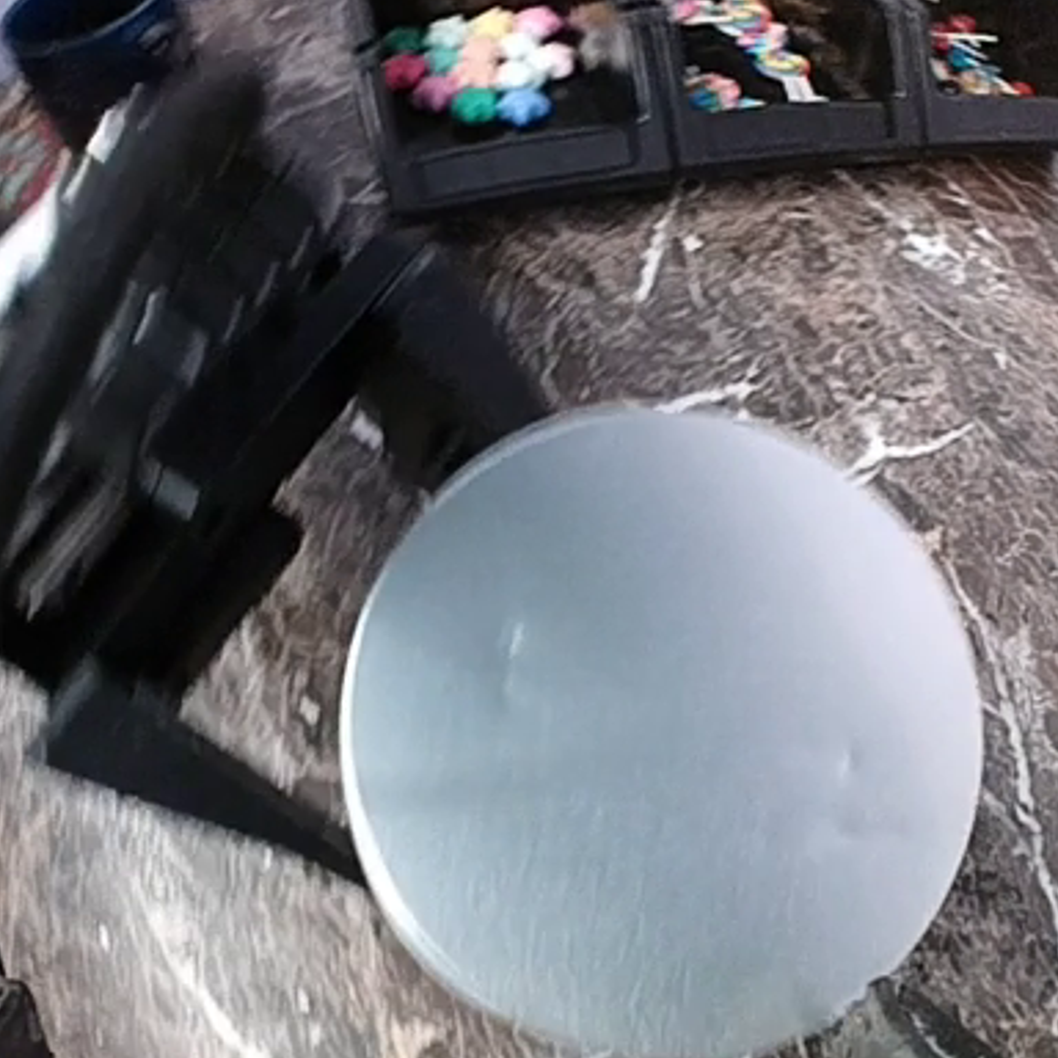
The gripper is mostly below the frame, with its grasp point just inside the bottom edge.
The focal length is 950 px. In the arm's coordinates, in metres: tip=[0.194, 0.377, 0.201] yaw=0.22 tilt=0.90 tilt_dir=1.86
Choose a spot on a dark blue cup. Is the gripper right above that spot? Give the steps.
Dark blue cup: at (117, 37)
Spot straight below the gripper: (503, 1012)
Offset right in the image ≈ -0.154 m
Offset up in the image ≈ 0.375 m
Image right, in the arm's axes = (cos(yaw), sin(yaw)) = (cos(0.22), sin(0.22)) = (0.976, 0.218)
Image up, in the arm's axes = (-sin(yaw), cos(yaw)) = (-0.218, 0.976)
Move = offset right * image right + offset up * image up = -0.154 * (0.976, 0.218) + 0.375 * (-0.218, 0.976) = (-0.232, 0.332) m
Goal = tip + move = (0.194, 0.377) + (-0.232, 0.332) = (-0.038, 0.709) m
Distance to move = sqrt((-0.232)^2 + 0.332^2) = 0.405 m
Lined up (within 0.02 m)? 0.405 >= 0.02, so no
